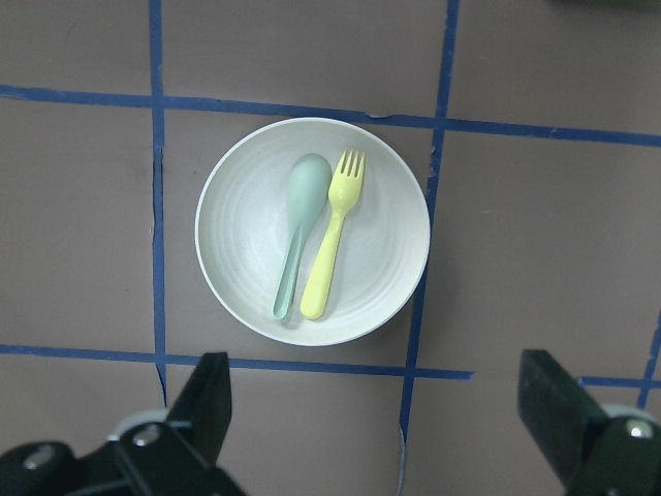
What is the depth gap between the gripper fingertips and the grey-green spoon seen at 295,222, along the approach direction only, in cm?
I'd say 26.0cm.
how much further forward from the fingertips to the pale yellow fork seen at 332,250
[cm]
Looks like 26.4cm.
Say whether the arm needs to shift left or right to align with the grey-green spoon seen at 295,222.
Hmm, left.
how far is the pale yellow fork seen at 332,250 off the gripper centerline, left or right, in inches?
0.9in left, roughly.
